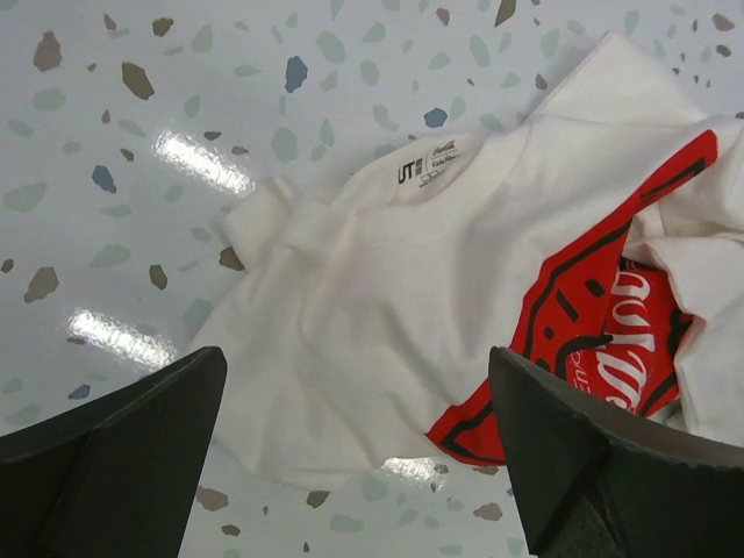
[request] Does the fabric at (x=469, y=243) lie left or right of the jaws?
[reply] Right
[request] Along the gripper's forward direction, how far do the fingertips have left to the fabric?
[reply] Roughly 4.0 inches
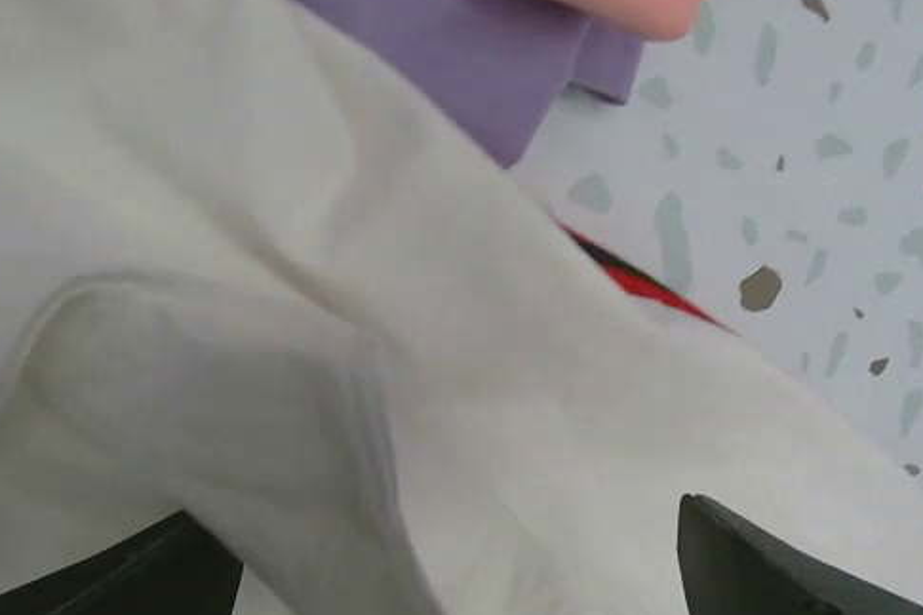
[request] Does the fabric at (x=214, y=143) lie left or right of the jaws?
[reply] Left
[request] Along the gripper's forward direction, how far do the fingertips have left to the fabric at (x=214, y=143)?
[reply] Roughly 2.3 inches
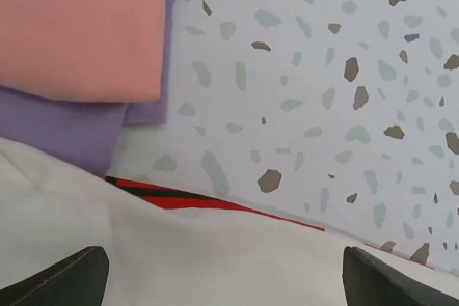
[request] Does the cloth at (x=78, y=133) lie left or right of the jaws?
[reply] Left
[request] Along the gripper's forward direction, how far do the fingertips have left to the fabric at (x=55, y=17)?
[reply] Roughly 4.4 inches
